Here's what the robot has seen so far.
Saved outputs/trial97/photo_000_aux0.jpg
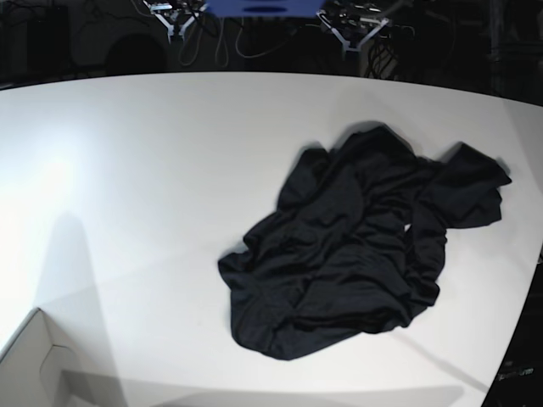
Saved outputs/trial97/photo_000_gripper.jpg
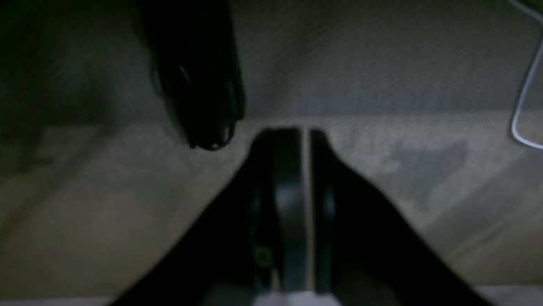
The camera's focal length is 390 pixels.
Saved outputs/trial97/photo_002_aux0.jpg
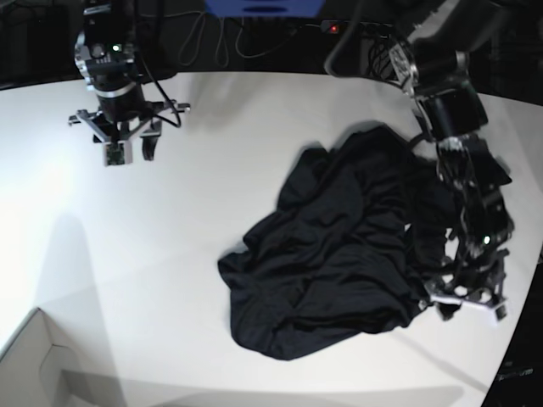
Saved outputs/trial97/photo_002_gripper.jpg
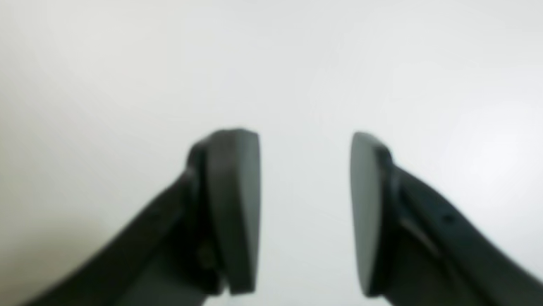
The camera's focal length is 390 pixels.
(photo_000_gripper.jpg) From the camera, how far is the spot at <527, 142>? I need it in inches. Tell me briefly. Approximately 29.4 in.
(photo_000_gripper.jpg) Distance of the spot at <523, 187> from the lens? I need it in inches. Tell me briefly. Roughly 32.3 in.
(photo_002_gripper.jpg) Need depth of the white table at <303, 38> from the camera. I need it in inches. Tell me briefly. About 8.1 in from the camera.
